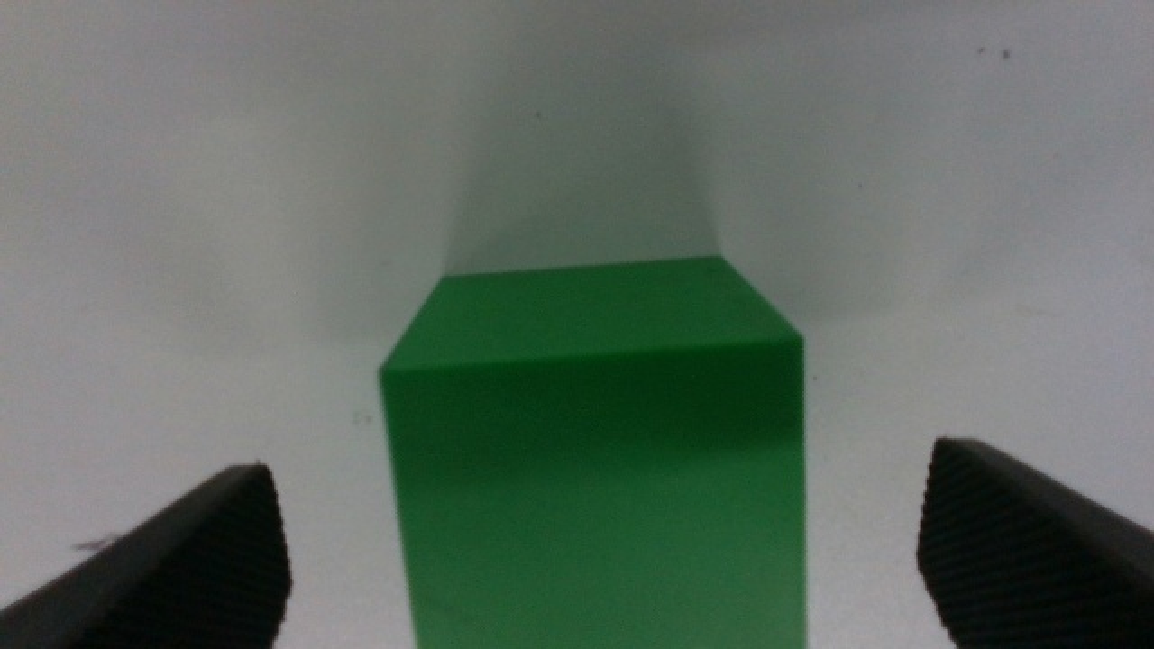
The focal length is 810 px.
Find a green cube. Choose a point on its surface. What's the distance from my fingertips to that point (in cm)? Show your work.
Where the fingertips would meet: at (615, 548), depth ~ 11.9 cm
Green cube: at (590, 384), depth ~ 8.9 cm
Ahead = object depth - fingertip depth = 8.9 - 11.9 = -3.0 cm
Right of the fingertips ~ -0.5 cm
Down from the fingertips ~ -2.6 cm
Distance = sqrt(ahead**2 + right**2 + down**2) = sqrt((-3.0)**2 + (-0.5)**2 + (-2.6)**2) = 4.0 cm
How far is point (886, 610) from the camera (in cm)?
15.3
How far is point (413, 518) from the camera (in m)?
0.093
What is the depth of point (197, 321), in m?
0.139
